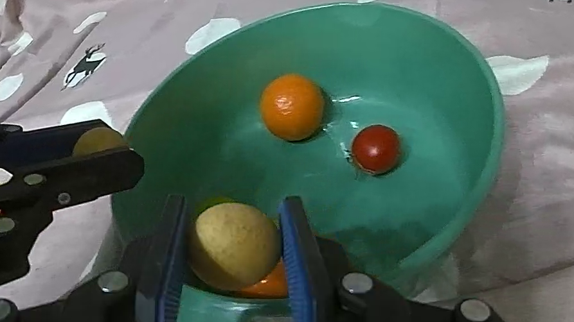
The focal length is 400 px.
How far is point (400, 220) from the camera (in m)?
0.20
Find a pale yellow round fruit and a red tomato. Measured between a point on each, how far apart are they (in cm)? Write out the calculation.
Pale yellow round fruit: at (234, 245), depth ≈ 10.2 cm
Red tomato: at (376, 148), depth ≈ 22.3 cm
Gap in the image plane ≈ 8.4 cm
Depth gap = 22.3 - 10.2 = 12.1 cm
Total distance = √(gap in the image plane² + depth gap²) = √(8.4² + 12.1²) = 14.7 cm
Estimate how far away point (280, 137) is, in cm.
27.2
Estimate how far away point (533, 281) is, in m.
0.14
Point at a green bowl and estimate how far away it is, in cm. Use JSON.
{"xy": [487, 100], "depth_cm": 15.6}
